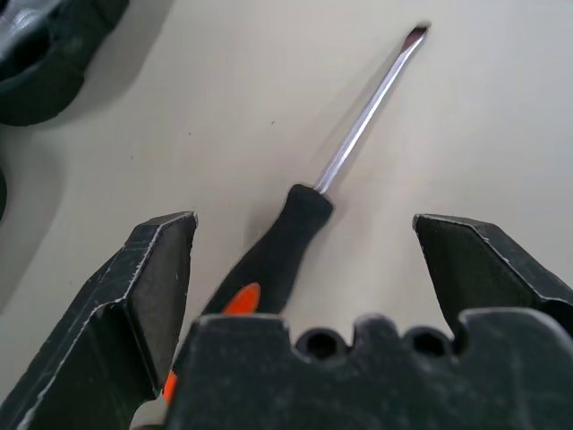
**Question:** Along the viewing direction, how far away is the surface at <167, 356> in cm? Number only.
**Answer:** 7.3

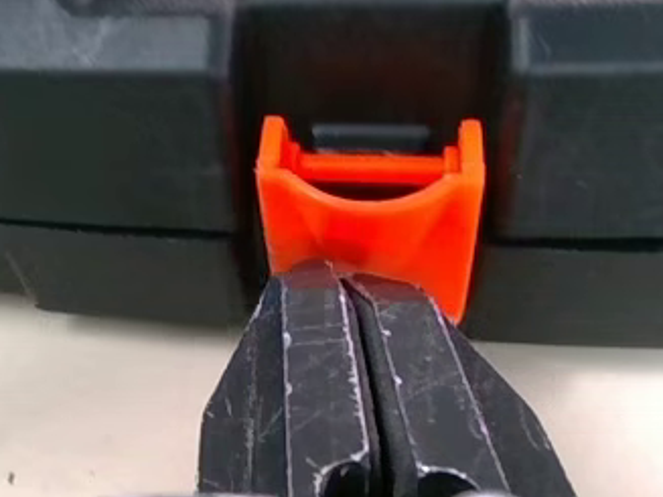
**Question:** Along the viewing direction, how far away is the surface at <126, 76> in cm? Number only.
**Answer:** 10.0

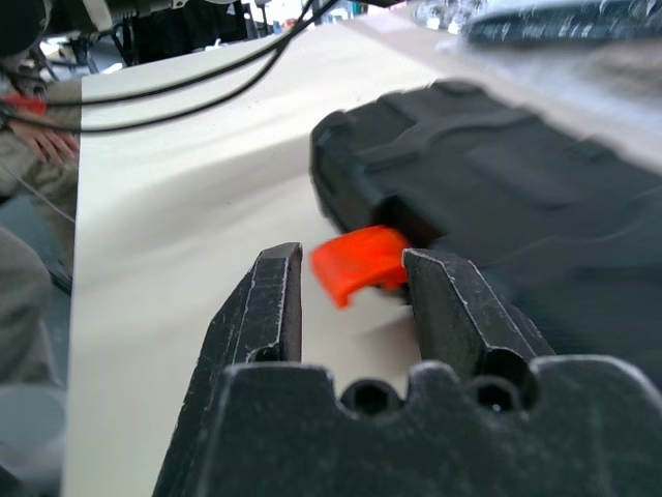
**Question:** Along the viewing direction, how far away is the surface at <490, 134> in cm? Number only.
**Answer:** 22.3

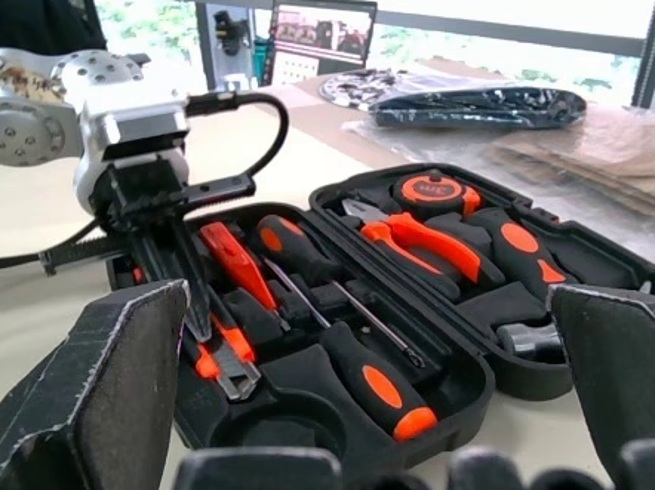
**Question:** Along the viewing direction, how far away is the surface at <510, 37> in cm? Number only.
**Answer:** 106.9

